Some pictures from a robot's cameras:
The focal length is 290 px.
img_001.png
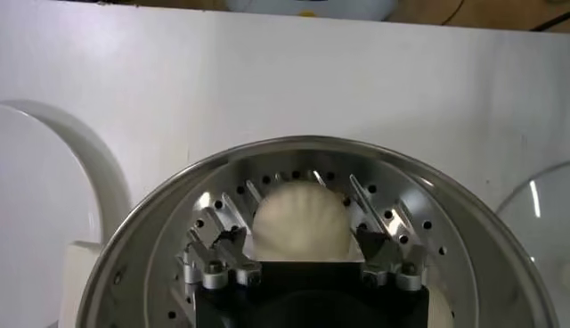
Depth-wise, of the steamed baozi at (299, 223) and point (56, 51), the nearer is the steamed baozi at (299, 223).
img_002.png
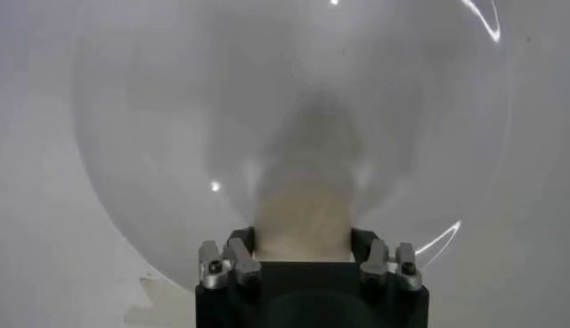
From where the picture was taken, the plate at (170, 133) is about 0.224 meters away.
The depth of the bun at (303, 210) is 0.231 meters.
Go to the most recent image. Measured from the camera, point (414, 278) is 0.147 meters away.
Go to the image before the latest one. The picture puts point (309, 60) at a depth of 0.374 meters.
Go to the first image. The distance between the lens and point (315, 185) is 0.246 meters.
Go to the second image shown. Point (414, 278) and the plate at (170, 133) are 0.191 meters apart.
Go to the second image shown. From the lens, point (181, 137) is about 0.225 meters away.
